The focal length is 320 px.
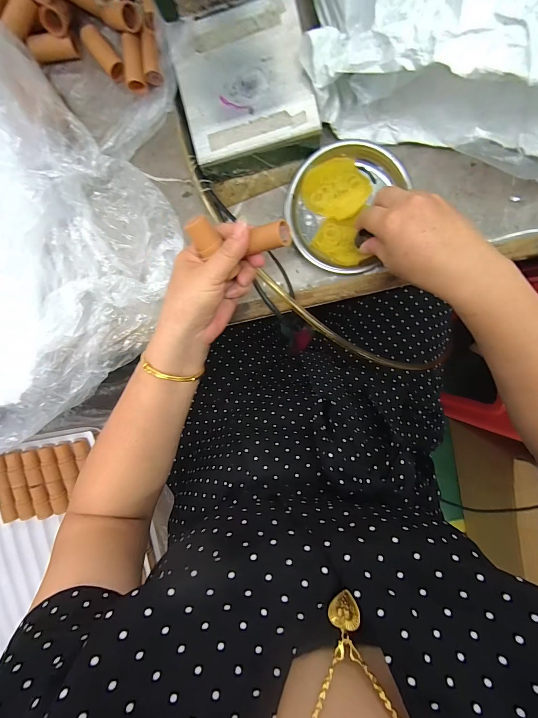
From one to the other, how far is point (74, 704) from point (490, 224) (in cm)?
48.6

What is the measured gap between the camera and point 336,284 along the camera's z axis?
346 millimetres

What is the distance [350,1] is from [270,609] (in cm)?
46.9

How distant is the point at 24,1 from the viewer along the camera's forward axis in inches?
12.44

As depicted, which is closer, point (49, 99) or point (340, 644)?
point (340, 644)

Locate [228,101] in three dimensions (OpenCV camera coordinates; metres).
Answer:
(-0.038, -0.244, 0.305)

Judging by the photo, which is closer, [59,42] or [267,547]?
[267,547]

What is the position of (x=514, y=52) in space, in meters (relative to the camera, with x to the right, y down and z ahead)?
(0.181, -0.226, 0.238)

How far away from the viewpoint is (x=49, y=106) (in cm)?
30.9

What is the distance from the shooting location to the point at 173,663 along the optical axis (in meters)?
0.157

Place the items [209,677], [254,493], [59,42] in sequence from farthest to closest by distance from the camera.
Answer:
[59,42] → [254,493] → [209,677]

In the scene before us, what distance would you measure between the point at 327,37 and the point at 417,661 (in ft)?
1.455

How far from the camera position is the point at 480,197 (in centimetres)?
34.8

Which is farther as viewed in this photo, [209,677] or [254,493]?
[254,493]

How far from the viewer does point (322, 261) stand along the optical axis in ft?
1.185

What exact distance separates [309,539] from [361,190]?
13.22 inches

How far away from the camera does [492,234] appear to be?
0.356 meters

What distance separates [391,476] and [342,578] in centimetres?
13.6

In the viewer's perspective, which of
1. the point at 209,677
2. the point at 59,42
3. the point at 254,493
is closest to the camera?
the point at 209,677

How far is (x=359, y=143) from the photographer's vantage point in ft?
1.094

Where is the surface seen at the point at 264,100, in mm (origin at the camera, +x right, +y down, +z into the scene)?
(-4, -242, 302)

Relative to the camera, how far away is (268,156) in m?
0.331

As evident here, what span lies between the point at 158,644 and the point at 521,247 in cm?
43.7
